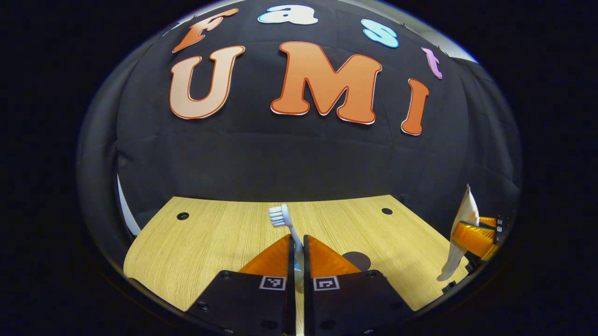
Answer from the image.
Question: depth from camera for the spot at 259,267
Roughly is fine.
Answer: 8cm

Question: depth from camera for the white-bristled toothbrush at pixel 282,219
Roughly is fine.
Answer: 12cm

Question: depth from camera for the spot at 421,205
Roughly is fine.
Answer: 56cm

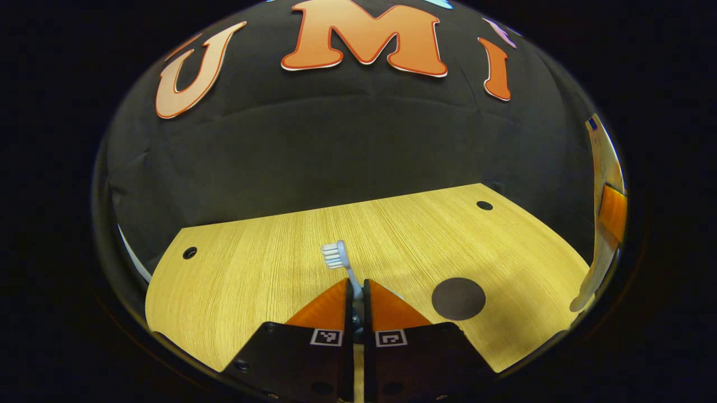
Question: depth from camera for the spot at 381,290
Roughly is fine.
Answer: 12cm

Question: depth from camera for the toothbrush at pixel 342,261
Roughly is fine.
Answer: 13cm

Question: depth from camera for the spot at 287,117
Roughly is fine.
Answer: 29cm

